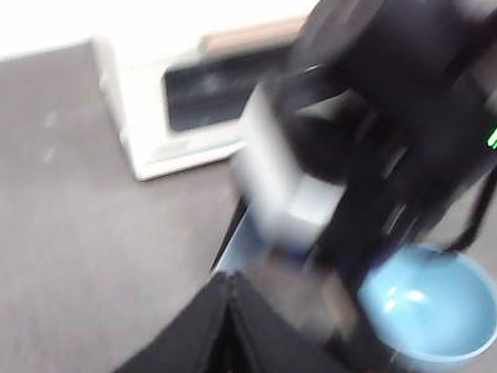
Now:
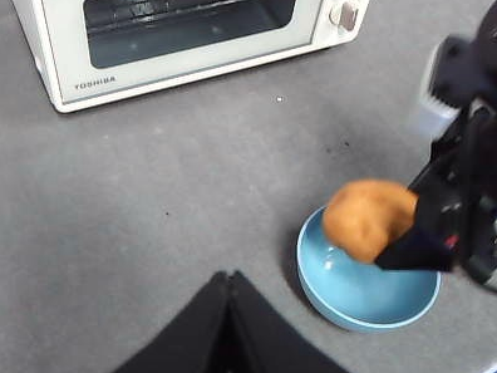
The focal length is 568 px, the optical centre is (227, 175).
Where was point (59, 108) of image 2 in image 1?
[138, 176]
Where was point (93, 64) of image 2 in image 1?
[167, 134]
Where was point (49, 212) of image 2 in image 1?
[127, 263]
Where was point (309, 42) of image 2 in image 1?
hidden
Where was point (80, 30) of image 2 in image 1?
[158, 102]
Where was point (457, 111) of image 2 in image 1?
moved
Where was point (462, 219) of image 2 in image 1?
moved
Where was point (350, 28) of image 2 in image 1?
hidden
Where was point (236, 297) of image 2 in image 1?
on the gripper
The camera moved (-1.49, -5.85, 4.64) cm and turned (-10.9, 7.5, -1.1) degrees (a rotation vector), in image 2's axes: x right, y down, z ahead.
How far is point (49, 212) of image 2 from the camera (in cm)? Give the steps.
Same point in image 1: (127, 263)
Lens distortion: small
With the camera's turn undone = (127, 263) rotated by (10.9, -7.5, 1.1) degrees = (49, 152)
Disparity in y = 152 - 212 = -60 px
Pixels from centre = 152 - 175 = -23 px
Depth = (focal length * move down - pixels from centre * move ahead) / disparity = (568 * (-5.85) - (-23) * 4.64) / (-60) = (-3322.8 - (-106.72)) / (-60) = -3216.08 / (-60) = 53.6 cm
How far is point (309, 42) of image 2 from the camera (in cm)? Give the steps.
Same point in image 1: hidden, so can't triangulate
Depth by eye ~ 65.7 cm
